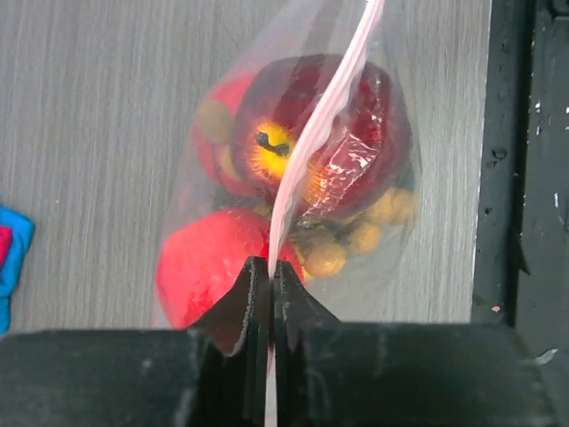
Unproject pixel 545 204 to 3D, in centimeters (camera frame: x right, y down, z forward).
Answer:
(25.4, -0.8, 36.7)

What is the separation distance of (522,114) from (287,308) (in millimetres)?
393

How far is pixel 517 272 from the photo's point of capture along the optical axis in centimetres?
36.7

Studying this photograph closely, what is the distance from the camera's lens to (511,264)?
373mm

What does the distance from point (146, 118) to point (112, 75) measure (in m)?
0.061

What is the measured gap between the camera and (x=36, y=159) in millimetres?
400

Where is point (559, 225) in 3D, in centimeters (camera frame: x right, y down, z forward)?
(26.6, 1.1, 36.5)

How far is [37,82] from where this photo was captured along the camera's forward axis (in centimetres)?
40.5

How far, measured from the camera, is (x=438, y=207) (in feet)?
1.227

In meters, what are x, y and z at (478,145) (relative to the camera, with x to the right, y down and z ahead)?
(0.192, -0.067, 0.375)

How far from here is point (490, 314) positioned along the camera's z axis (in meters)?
0.373

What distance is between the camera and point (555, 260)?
0.363 metres

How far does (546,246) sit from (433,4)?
10.47 inches

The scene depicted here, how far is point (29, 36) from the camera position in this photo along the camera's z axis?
409 millimetres

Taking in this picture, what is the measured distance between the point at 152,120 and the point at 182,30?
0.333ft

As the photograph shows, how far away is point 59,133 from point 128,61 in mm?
108

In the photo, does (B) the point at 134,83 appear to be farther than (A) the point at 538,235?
Yes

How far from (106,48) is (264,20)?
0.173 meters

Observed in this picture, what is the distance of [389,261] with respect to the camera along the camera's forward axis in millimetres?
369
